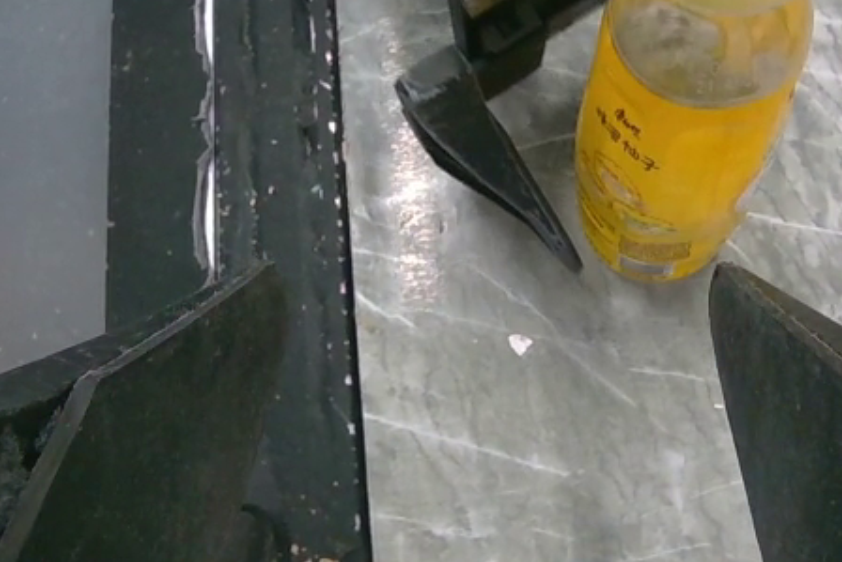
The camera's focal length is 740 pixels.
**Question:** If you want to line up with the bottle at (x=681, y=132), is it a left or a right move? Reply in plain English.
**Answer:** To line up with the bottle at (x=681, y=132), the gripper must shift right.

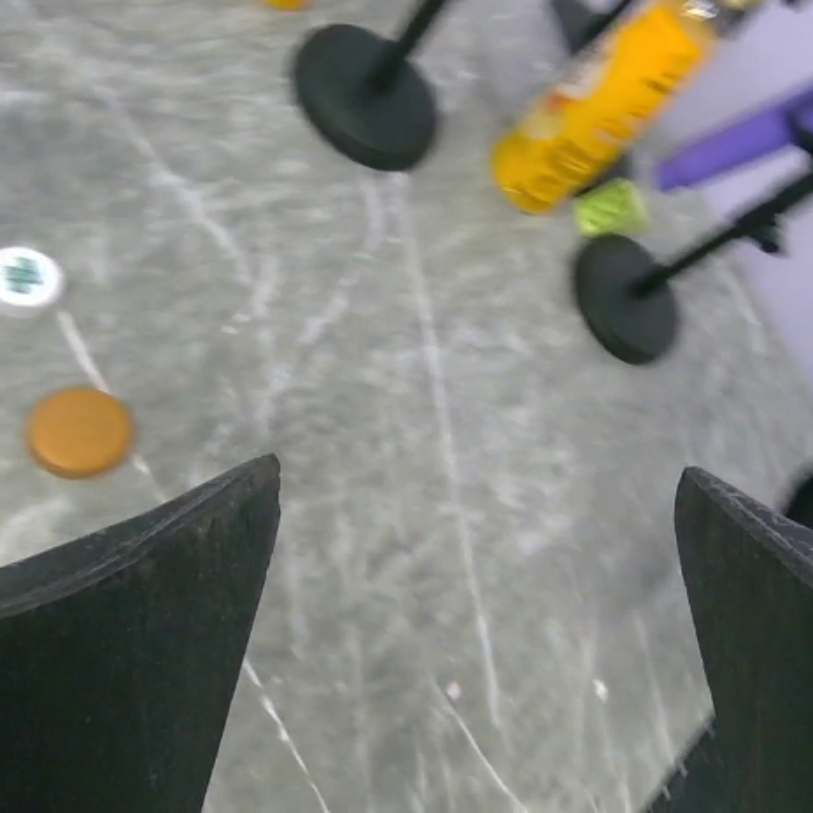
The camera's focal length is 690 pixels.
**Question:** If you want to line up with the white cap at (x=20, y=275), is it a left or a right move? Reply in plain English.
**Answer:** To line up with the white cap at (x=20, y=275), the gripper must shift left.

